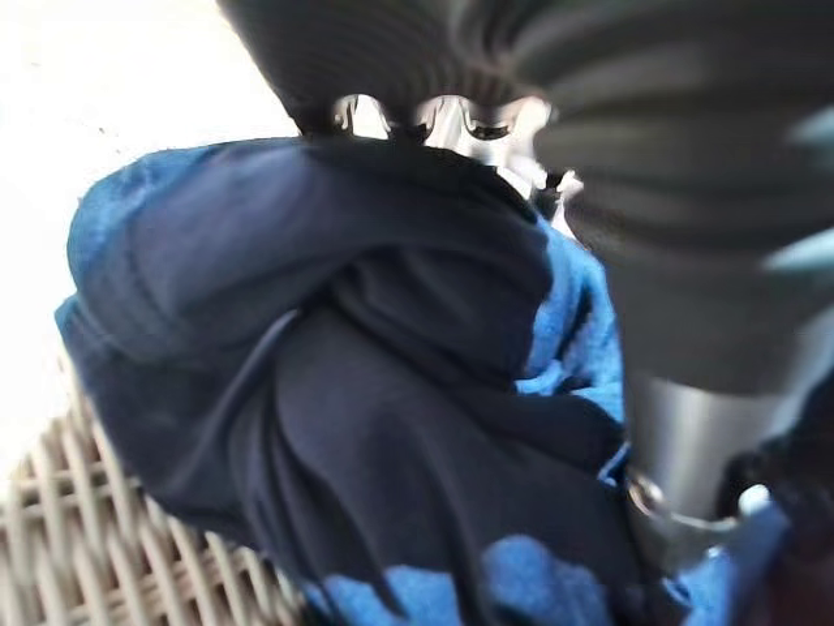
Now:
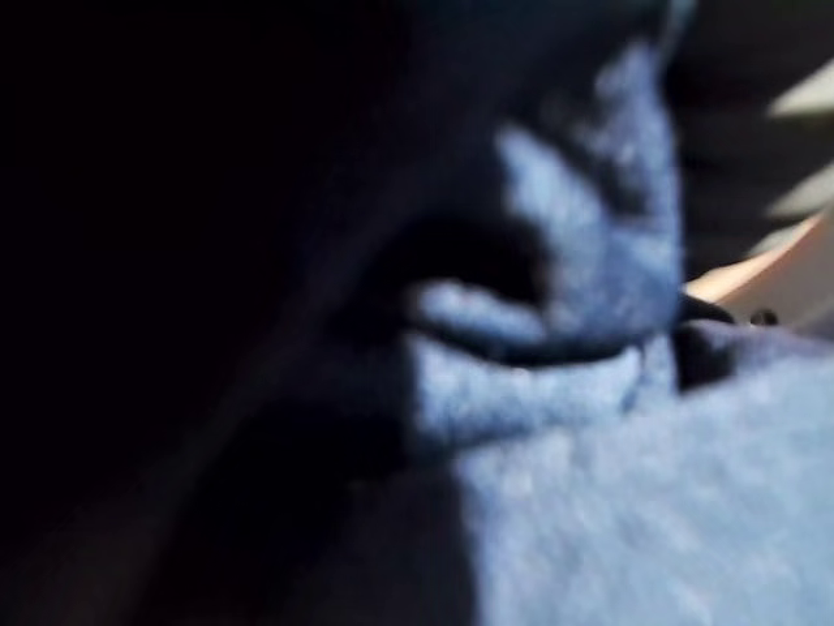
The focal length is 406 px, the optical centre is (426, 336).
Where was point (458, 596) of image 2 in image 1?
on the gripper
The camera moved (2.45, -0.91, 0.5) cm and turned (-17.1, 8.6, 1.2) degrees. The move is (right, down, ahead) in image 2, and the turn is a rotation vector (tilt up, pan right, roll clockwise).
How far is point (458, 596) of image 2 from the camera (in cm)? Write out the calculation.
Same point in image 1: it moves with the camera, so can't triangulate
Depth ≈ 5.1 cm
